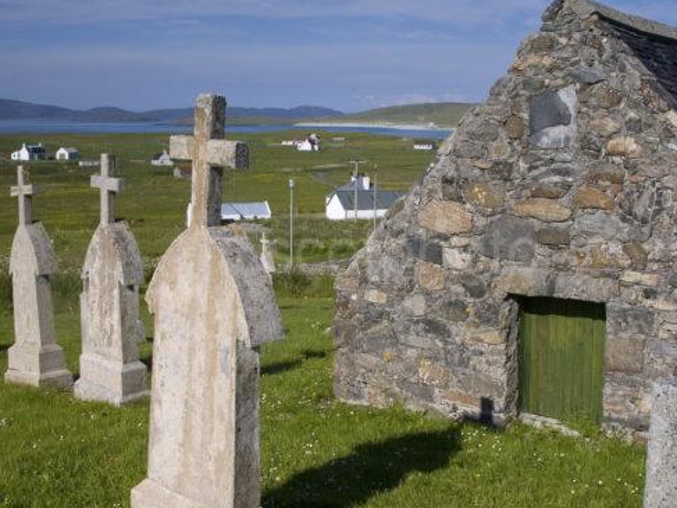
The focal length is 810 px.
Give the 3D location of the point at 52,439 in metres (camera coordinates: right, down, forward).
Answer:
(-3.07, 1.99, 8.97)

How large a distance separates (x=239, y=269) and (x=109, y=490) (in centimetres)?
307

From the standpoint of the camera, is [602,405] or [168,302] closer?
[168,302]

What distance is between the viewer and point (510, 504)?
6.96 metres

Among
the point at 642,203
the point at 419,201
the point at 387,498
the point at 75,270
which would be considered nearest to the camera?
the point at 387,498

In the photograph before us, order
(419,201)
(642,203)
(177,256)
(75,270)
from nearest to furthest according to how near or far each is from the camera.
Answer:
(177,256), (642,203), (419,201), (75,270)

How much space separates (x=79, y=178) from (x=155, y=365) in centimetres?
6595

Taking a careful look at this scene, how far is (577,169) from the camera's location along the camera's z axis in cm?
915

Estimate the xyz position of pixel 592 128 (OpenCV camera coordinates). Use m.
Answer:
(2.90, -1.43, 9.01)

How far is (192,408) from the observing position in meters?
5.81

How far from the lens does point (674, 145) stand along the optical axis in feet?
27.9

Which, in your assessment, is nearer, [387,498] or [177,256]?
[177,256]

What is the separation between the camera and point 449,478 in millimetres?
7658

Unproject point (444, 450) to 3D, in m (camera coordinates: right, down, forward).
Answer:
(1.14, 2.11, 8.64)

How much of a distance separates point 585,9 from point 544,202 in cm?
228

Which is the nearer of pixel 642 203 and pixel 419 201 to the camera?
pixel 642 203

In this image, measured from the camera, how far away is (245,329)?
5389mm

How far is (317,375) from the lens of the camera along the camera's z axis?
13.0 meters

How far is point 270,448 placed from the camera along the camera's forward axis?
8.61 meters

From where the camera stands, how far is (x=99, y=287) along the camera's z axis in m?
11.2

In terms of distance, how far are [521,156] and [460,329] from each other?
2.30 meters

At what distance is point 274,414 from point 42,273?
4.06 m

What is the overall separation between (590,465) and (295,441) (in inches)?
123
